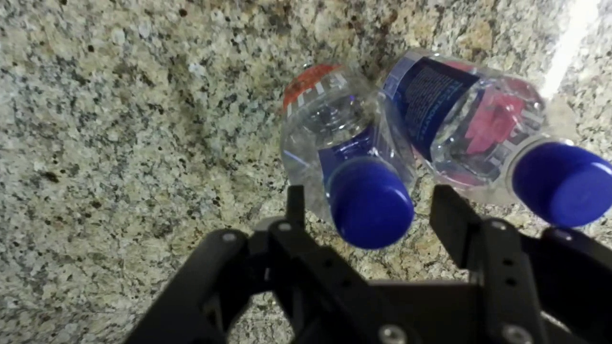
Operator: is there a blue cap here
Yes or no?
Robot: Yes
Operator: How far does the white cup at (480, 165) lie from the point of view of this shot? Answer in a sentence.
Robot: I can't tell, because I don't see any white cup.
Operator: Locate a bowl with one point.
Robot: I don't see any bowl in this image.
